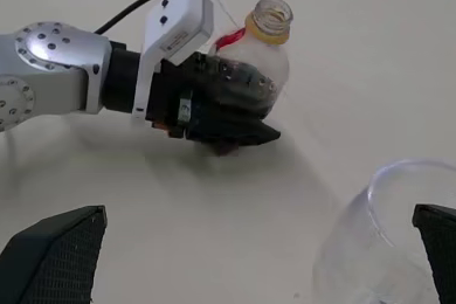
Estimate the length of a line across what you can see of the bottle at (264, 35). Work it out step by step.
Actual span ≈ 8.0 cm
Edges: (232, 94), (283, 2)
Apparent span = √((283 − 232)² + (94 − 2)²) = 105 px
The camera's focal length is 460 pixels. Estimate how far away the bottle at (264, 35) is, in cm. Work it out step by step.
Depth = focal length × actual span / apparent span = 460 × 8.0 / 105 = 35.0 cm
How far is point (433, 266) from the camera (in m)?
0.098
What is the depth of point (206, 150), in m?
0.434
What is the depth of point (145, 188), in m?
0.399
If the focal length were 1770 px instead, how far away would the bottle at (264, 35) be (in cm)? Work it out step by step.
Depth = focal length × actual span / apparent span = 1770 × 8.0 / 105 = 134.9 cm
